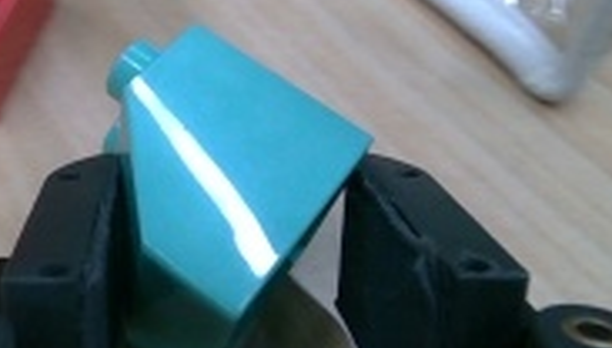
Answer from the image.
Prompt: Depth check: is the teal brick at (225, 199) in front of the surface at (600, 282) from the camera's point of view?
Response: yes

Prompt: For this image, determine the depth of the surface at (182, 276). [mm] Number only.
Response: 76

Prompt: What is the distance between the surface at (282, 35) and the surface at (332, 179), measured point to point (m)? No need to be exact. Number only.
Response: 0.06

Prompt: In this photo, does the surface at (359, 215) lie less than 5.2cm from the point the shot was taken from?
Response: no

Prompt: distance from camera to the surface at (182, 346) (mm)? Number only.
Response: 86

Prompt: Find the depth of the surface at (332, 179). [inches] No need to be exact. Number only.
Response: 3

